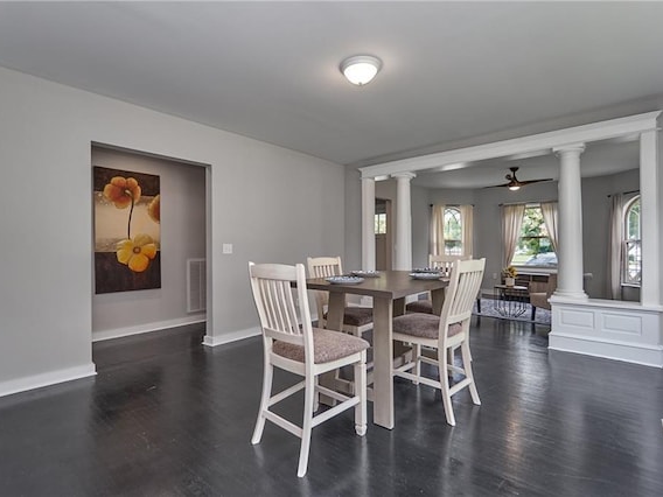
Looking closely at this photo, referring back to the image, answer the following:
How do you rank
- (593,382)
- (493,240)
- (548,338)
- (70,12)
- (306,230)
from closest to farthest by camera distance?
(70,12), (593,382), (548,338), (306,230), (493,240)

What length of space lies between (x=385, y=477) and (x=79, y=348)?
9.19 feet

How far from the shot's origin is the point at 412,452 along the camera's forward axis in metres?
1.97

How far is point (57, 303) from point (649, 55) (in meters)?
5.02

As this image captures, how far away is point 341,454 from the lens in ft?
6.36

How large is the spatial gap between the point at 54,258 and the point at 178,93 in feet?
5.81

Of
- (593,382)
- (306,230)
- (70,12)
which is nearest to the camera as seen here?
(70,12)

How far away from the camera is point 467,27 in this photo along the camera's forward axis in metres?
2.31

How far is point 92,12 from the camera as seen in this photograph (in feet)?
6.83

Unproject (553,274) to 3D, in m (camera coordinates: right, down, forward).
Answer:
(3.16, 0.37, 5.23)

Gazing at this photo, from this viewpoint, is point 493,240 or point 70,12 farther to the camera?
point 493,240

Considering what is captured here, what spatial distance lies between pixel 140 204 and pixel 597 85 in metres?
5.05

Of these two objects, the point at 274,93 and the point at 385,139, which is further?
the point at 385,139

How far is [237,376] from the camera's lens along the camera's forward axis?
3.11 metres

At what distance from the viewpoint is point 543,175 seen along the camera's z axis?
23.1ft

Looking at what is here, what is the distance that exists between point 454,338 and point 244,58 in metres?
2.48

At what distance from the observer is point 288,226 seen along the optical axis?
5.08 meters

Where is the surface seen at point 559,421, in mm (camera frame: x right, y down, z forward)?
(1439, 1096, 2322)

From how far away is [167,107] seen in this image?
354 cm

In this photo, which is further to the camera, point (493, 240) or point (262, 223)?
point (493, 240)

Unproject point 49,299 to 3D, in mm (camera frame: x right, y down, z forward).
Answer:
(-2336, 421, 2913)

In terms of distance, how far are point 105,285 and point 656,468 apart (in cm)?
506

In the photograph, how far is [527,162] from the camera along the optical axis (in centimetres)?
593
